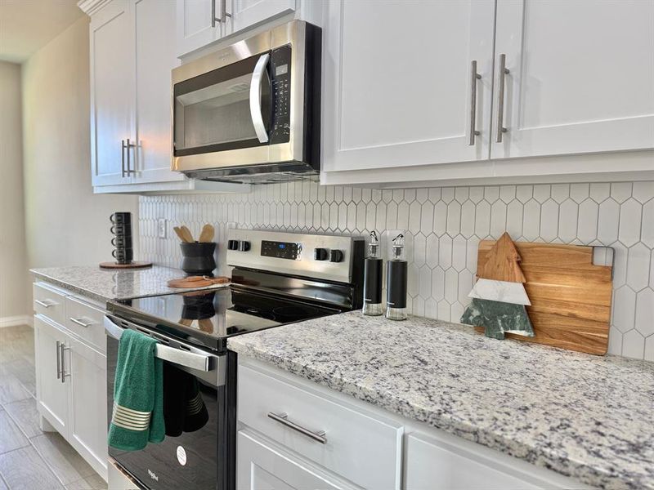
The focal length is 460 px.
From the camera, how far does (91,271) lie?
2.51 meters

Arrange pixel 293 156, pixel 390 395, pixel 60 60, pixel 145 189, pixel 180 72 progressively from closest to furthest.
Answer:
pixel 390 395, pixel 293 156, pixel 180 72, pixel 145 189, pixel 60 60

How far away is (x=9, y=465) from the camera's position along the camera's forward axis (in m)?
2.26

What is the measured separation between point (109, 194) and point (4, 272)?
2.34 metres

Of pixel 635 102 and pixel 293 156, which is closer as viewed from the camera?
pixel 635 102

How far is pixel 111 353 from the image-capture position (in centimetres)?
172

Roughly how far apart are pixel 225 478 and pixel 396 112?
108 centimetres

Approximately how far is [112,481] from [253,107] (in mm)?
1543

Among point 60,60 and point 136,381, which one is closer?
point 136,381

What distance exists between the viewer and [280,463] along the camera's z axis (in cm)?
107

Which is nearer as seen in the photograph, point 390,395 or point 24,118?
point 390,395

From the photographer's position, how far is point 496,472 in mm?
736

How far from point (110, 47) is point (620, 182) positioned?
98.5 inches

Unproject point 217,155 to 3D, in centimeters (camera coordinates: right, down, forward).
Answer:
(-41, -33, 170)

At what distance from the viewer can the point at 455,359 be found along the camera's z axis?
1.07m

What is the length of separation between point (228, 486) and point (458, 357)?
70 cm

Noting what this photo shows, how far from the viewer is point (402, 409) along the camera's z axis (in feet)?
2.73

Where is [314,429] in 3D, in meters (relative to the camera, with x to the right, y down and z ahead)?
(-0.03, 0.41, 1.00)

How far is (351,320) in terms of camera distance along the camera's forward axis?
1451 mm

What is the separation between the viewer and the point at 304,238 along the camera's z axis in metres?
1.79

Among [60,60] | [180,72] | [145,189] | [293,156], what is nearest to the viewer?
[293,156]

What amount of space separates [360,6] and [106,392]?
171 centimetres

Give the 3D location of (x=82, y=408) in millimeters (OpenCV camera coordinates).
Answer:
(-1111, 744, 2078)
